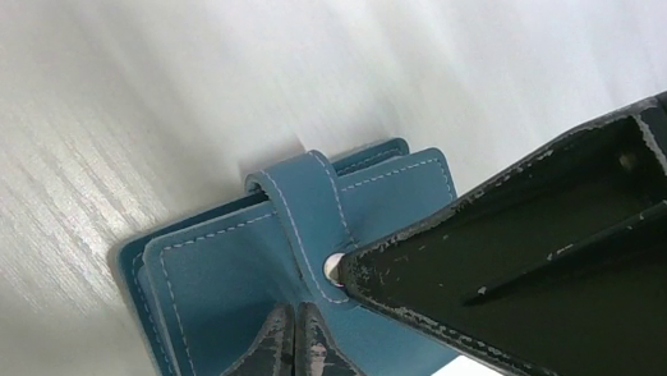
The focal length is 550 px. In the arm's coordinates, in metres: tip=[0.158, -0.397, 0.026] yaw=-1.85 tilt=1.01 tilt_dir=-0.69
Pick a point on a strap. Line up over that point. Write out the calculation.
Strap: pixel (295, 182)
Where the gripper would land: (262, 310)
Error right in the picture ≈ 0.001 m
Error up in the picture ≈ 0.036 m
Picture right, in the arm's axes = (cos(yaw), sin(yaw)) = (cos(-1.85), sin(-1.85)) = (-0.276, -0.961)
Picture up, in the arm's axes = (-sin(yaw), cos(yaw)) = (0.961, -0.276)
Move = error right · picture right + error up · picture up = 0.001 · (-0.276, -0.961) + 0.036 · (0.961, -0.276) = (0.034, -0.011) m
New position = tip + move = (0.158, -0.397) + (0.034, -0.011) = (0.192, -0.408) m
Length of the move = √(0.034² + (-0.011)²) = 0.036 m
Lined up already (within 0.02 m)? 0.036 ≥ 0.02, so no
